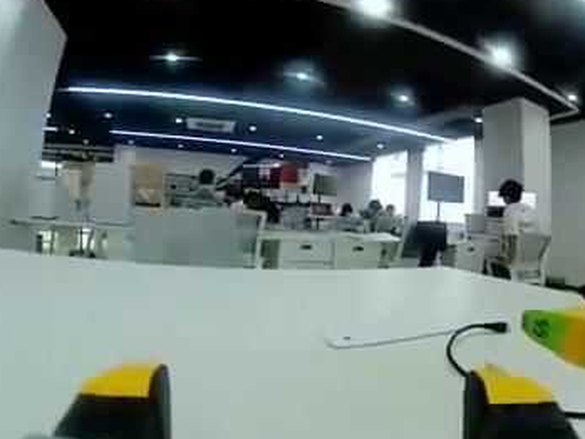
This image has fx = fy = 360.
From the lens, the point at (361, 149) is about 6.0 m away.
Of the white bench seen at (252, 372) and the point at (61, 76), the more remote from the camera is the point at (61, 76).
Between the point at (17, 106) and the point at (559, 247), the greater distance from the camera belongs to the point at (559, 247).
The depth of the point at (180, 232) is 1.2 m.
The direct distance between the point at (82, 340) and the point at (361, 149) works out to 6.0 m.
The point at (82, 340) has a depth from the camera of 0.4 m.
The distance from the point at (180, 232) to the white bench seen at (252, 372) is 0.9 m.
